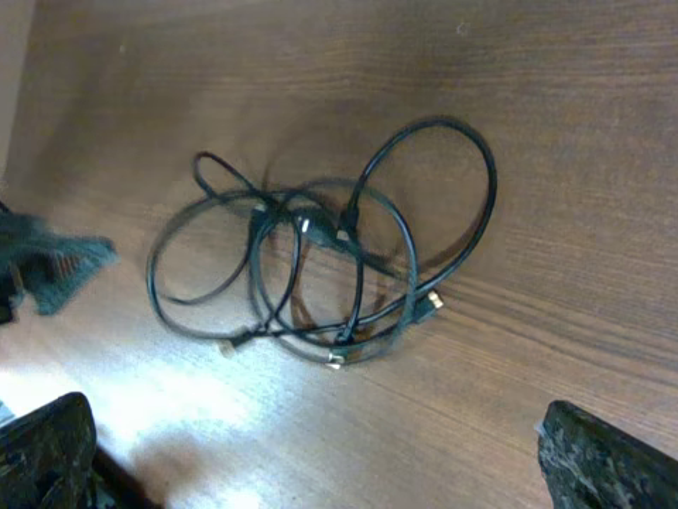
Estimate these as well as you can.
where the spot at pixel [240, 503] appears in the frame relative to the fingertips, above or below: below
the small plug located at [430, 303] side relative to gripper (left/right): right
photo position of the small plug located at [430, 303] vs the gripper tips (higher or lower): higher
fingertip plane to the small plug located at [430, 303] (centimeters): 23.4
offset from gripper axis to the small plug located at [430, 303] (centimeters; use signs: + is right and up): (8.2, -11.0)
